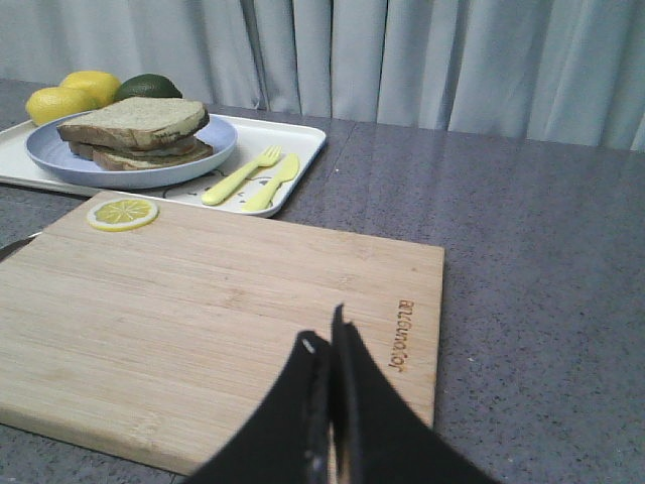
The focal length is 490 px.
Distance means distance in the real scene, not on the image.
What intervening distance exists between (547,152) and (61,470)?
668mm

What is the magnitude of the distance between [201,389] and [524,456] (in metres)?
0.182

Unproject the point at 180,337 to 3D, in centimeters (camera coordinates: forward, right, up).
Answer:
(32.0, -8.9, -6.9)

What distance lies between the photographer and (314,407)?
0.081 metres

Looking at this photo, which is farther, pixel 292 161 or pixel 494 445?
pixel 292 161

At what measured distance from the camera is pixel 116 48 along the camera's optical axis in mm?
809

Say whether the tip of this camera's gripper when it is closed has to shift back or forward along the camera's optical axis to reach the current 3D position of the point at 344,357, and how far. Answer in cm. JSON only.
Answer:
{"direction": "back", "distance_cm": 2.0}

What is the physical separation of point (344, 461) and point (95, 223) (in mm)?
405

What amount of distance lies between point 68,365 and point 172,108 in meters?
0.341

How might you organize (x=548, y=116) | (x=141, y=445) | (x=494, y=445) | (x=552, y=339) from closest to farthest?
(x=141, y=445) → (x=494, y=445) → (x=552, y=339) → (x=548, y=116)

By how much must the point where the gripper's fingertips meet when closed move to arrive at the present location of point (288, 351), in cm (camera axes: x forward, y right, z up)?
(19.6, -2.2, -4.4)

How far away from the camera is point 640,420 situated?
29.7cm

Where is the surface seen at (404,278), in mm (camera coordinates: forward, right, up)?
(384, 66, -37)

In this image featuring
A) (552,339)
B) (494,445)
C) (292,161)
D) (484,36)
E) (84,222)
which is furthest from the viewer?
(484,36)

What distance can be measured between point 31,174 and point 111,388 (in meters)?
0.352

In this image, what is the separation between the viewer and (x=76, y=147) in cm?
55.4

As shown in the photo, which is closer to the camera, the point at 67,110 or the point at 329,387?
the point at 329,387

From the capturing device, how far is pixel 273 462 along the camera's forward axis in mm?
66

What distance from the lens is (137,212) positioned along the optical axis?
45.1 cm

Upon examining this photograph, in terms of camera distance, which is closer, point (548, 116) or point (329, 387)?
point (329, 387)

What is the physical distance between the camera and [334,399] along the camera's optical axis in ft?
0.311

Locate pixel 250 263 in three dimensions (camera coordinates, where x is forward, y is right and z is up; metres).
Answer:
(0.394, -0.055, -0.026)

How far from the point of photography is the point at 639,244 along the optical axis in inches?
19.05

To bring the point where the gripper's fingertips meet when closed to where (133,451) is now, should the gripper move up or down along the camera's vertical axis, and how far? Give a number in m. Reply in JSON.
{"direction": "down", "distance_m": 0.081}

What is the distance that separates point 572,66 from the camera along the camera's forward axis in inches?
25.74

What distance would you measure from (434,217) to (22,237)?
384mm

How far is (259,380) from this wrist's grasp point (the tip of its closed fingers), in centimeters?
18.7
